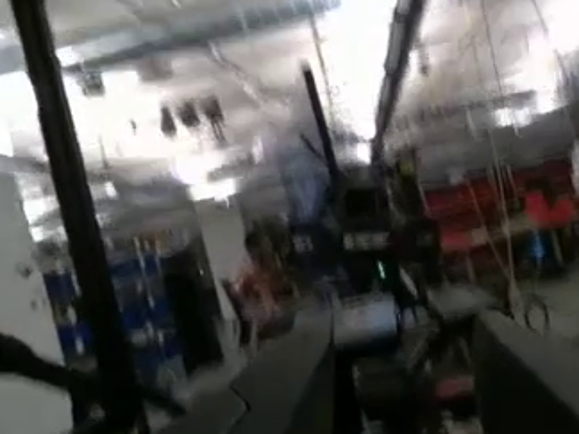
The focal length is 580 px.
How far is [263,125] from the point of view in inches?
179.97

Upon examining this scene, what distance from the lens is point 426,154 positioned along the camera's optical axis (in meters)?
4.429

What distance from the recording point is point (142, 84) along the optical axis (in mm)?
4335

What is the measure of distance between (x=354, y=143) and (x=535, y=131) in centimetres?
143.8

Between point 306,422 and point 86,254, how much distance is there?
2.503ft

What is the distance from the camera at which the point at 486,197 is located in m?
4.428

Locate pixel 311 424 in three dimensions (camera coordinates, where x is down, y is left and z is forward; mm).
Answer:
(27, -3, 75)

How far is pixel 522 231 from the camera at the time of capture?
14.499 feet

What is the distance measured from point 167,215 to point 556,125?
3101mm

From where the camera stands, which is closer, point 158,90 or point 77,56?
point 77,56

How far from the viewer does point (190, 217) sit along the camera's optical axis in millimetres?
4538

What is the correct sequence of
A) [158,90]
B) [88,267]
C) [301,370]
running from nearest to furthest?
[301,370] < [88,267] < [158,90]

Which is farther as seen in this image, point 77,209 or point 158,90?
point 158,90

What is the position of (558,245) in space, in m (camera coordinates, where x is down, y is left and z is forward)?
(0.225, -2.131, 4.410)

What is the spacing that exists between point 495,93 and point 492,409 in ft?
15.464

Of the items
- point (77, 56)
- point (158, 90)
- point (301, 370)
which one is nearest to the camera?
point (301, 370)

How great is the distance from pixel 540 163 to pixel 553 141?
195 mm

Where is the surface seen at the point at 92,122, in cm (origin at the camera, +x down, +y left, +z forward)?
(-69.4, 144.1, 444.9)

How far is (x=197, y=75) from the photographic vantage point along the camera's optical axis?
437.4 centimetres

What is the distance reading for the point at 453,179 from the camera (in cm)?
443.0

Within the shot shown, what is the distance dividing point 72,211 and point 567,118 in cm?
443.7

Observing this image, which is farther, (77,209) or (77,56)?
(77,56)

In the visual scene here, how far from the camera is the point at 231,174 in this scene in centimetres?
456.0
